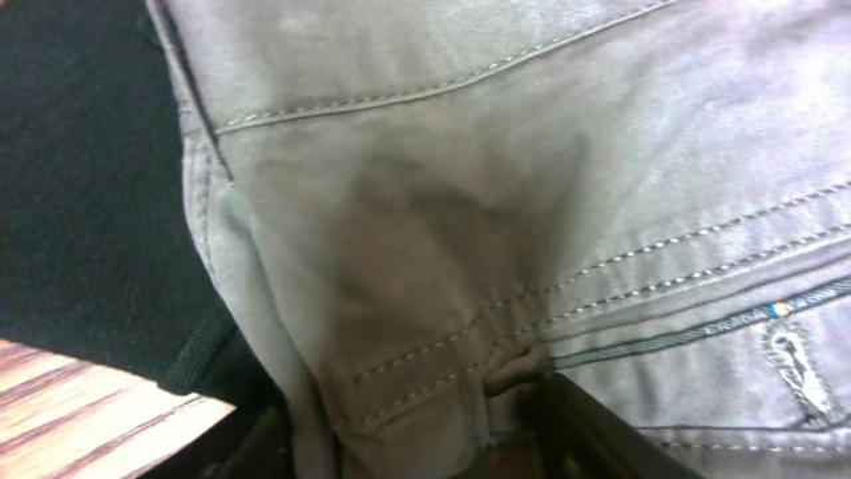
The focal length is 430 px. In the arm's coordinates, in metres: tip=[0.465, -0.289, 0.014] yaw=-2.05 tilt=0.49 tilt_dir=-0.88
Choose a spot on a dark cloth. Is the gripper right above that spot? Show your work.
Dark cloth: at (111, 301)
Going straight down, the gripper lands at: (420, 396)
Error right in the picture ≈ -0.069 m
Error up in the picture ≈ 0.020 m
Picture right, in the arm's axes = (cos(yaw), sin(yaw)) = (cos(-2.05), sin(-2.05)) = (-0.461, -0.887)
Picture up, in the arm's axes = (-sin(yaw), cos(yaw)) = (0.887, -0.461)
Move = error right × picture right + error up × picture up = -0.069 × (-0.461, -0.887) + 0.020 × (0.887, -0.461) = (0.050, 0.052) m
Goal = tip + move = (0.465, -0.289) + (0.050, 0.052) = (0.515, -0.237) m
Length of the move = √(0.050² + 0.052²) = 0.072 m
Lined up (within 0.02 m)? 0.072 ≥ 0.02, so no
